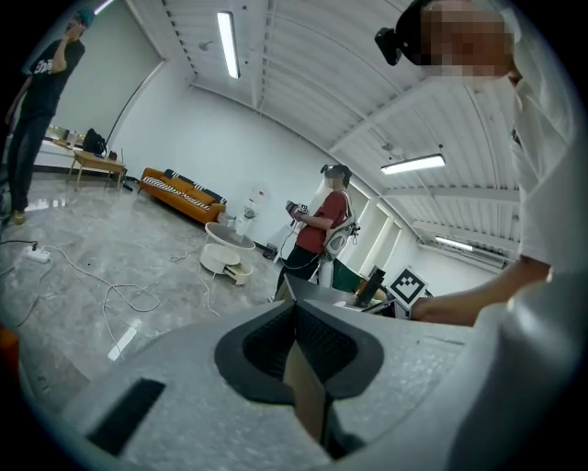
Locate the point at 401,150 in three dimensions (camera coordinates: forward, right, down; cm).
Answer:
(162.4, 162.9, -126.4)

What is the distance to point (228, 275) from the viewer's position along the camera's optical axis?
5.112 feet

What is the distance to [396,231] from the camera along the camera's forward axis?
4.257 meters

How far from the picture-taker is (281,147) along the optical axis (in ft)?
9.445

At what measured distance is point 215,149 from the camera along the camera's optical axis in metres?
2.562

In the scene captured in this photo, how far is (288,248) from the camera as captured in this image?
309.0 cm

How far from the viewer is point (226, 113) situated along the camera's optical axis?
2423mm

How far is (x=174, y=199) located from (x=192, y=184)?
68.7cm

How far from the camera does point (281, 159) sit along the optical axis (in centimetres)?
293.6

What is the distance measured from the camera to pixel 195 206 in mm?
2121

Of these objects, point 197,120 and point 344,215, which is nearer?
point 344,215

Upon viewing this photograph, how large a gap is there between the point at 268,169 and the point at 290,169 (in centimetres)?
50.3

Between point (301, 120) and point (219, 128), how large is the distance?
1873mm

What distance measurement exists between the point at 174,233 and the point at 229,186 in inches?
62.30

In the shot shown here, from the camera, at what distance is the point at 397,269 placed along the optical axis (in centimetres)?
456.3

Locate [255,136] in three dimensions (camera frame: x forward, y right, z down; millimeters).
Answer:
(2702, -890, -2178)

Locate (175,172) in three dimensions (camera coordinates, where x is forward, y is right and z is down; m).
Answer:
(2.405, -2.718, -1.369)

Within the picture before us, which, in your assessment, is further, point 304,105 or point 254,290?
point 304,105

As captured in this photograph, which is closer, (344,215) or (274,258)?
(344,215)

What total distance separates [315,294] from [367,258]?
4474 mm

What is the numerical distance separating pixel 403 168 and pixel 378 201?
2.009m

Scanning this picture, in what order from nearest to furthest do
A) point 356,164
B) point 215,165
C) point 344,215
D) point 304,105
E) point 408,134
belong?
point 344,215 < point 408,134 < point 304,105 < point 215,165 < point 356,164

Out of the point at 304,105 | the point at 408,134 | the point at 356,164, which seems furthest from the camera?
the point at 356,164
